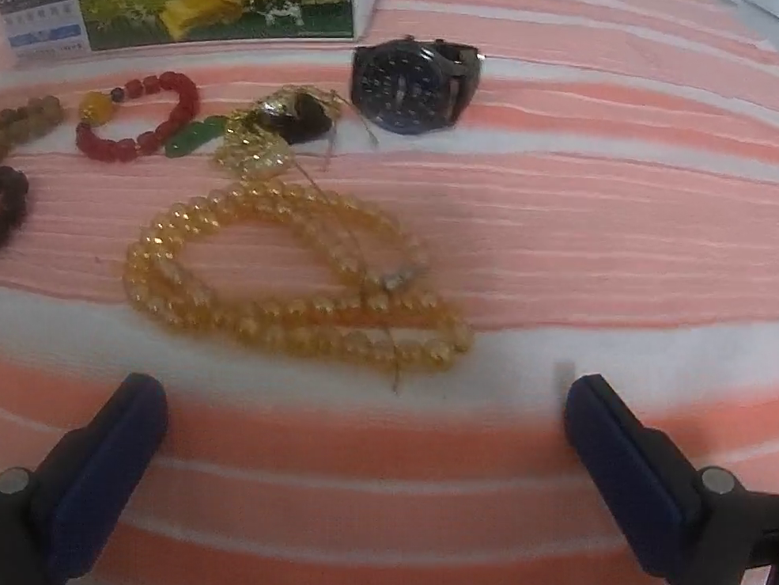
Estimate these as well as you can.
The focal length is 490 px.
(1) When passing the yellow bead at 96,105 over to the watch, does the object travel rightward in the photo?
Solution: yes
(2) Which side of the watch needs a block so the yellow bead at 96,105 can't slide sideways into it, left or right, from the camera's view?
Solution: left
